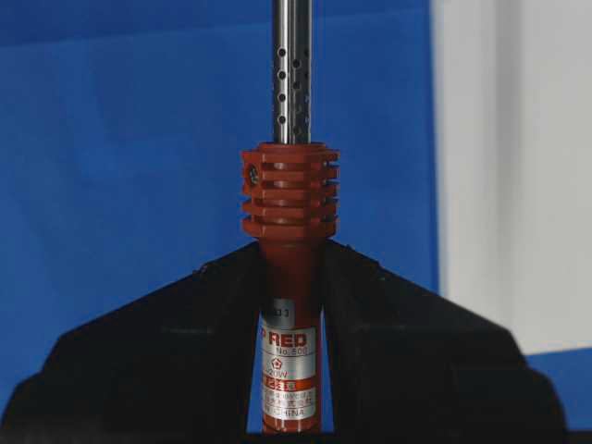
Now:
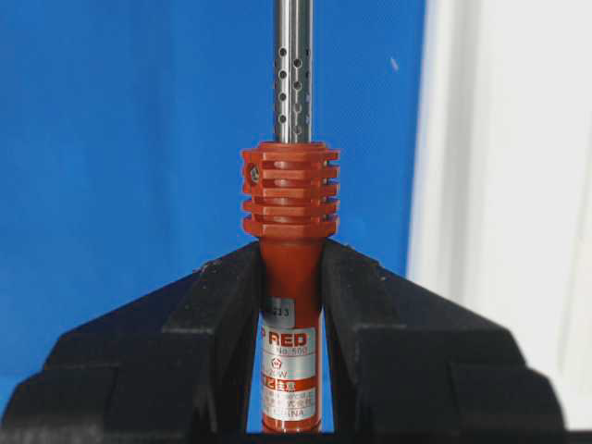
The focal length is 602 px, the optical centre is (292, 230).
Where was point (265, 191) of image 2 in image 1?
moved
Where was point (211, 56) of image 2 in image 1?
out of view
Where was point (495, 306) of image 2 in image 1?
out of view
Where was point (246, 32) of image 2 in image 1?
out of view
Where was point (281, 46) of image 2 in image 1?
moved
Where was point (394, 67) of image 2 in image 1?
out of view
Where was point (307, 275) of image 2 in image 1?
moved
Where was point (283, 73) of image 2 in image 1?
moved
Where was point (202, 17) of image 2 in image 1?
out of view
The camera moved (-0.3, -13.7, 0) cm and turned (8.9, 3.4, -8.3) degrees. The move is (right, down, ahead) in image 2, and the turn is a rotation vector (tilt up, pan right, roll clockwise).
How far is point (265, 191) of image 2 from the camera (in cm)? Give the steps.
Same point in image 1: it moved, so can't triangulate
Depth by eye ≈ 14.5 cm
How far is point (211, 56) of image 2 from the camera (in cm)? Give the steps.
Same point in image 1: out of view, so can't triangulate
Depth by eye ≈ 26.9 cm
